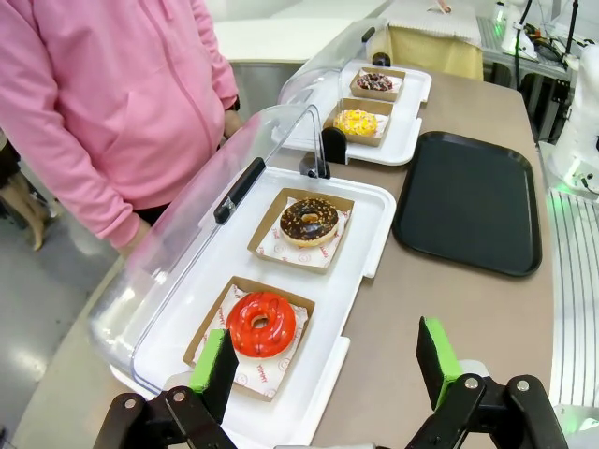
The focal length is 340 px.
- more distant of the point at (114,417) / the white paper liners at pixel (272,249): The white paper liners at pixel (272,249).
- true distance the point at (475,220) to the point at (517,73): 1008 mm.
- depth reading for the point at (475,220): 540 mm.
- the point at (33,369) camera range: 1376 mm.
